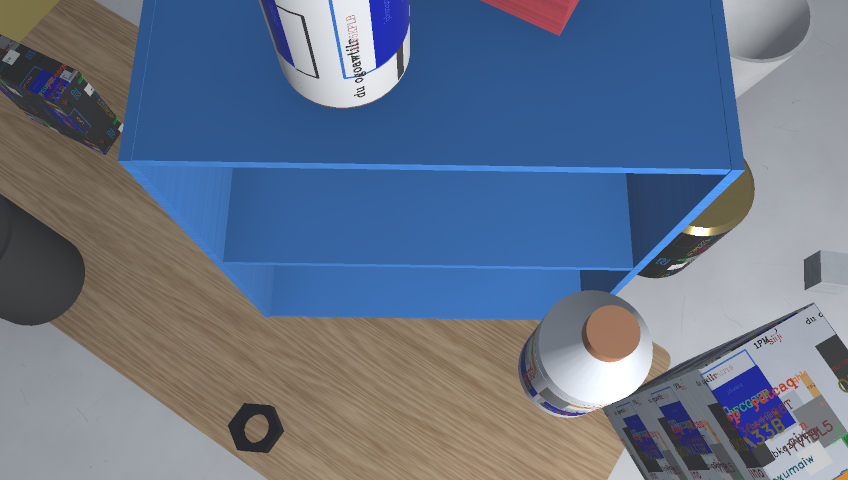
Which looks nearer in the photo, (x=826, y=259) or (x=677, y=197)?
(x=677, y=197)

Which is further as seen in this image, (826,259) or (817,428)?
(826,259)

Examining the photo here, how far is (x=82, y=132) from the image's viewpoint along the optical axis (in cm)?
55.8

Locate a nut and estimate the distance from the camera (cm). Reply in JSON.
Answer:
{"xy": [242, 420], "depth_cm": 51.7}

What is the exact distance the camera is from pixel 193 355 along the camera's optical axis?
21.45 inches

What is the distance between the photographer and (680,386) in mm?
378

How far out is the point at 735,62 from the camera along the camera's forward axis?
525mm

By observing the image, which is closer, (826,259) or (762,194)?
(826,259)

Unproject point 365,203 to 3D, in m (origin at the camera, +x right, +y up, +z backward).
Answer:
(-0.034, 0.021, -0.429)

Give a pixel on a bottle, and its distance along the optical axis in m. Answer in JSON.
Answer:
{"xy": [585, 354], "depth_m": 0.421}

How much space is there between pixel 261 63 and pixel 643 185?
216 mm

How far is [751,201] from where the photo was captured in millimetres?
471

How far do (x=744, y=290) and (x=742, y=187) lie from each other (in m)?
0.124

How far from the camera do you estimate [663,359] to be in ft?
1.789

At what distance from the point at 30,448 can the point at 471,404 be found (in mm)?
318

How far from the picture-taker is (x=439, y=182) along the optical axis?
0.434 m

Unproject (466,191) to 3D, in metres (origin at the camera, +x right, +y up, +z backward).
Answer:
(0.025, 0.029, -0.432)

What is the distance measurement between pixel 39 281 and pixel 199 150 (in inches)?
11.30

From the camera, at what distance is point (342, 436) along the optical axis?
20.75 inches
